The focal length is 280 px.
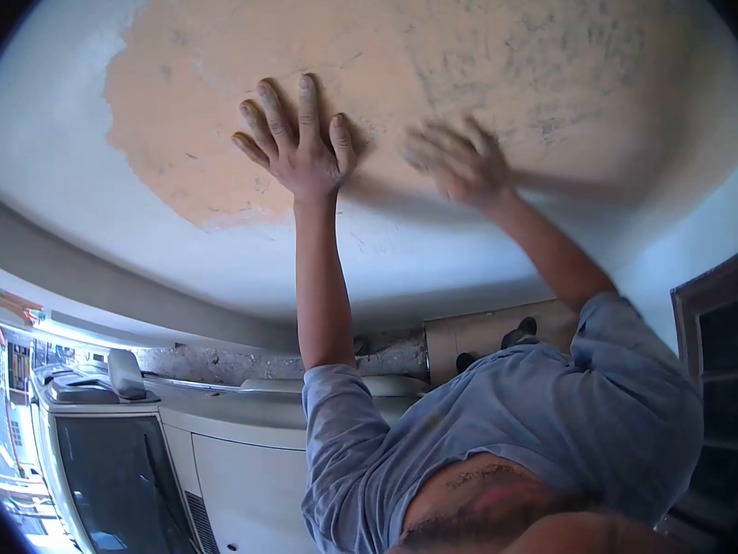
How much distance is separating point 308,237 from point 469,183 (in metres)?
0.207

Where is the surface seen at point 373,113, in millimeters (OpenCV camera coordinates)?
(4, -170, 261)

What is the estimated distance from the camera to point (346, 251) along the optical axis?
55.9 cm

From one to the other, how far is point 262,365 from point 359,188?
2052 millimetres

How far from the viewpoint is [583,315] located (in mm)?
281

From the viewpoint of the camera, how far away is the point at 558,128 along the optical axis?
25.7cm

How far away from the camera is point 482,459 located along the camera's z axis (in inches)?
7.12

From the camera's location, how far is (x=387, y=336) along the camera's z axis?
1.813 metres

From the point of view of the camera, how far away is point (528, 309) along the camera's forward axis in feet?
4.707

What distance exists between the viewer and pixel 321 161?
28.1 cm

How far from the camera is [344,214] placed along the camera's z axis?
17.53 inches

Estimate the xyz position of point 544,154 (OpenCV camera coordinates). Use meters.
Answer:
(0.242, -0.169, 0.308)

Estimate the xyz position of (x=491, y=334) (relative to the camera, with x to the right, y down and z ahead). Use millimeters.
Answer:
(682, 321, 1446)

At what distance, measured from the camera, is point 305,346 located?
1.249 feet
